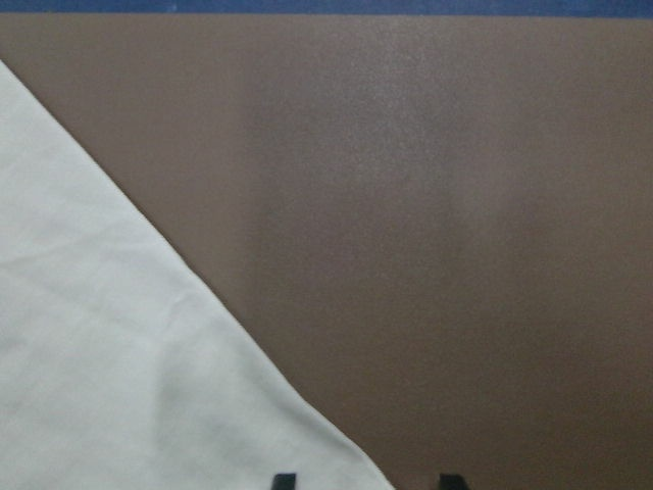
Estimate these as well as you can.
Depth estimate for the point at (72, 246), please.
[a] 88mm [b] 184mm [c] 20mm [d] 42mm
[b]
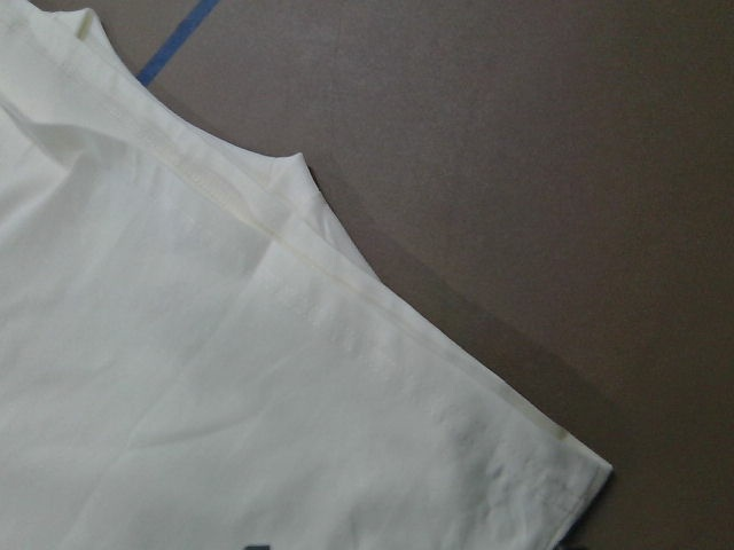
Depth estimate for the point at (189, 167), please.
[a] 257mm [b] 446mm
[a]
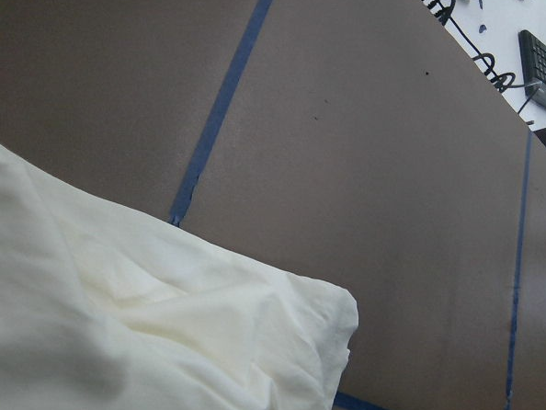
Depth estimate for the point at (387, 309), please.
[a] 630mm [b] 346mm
[b]
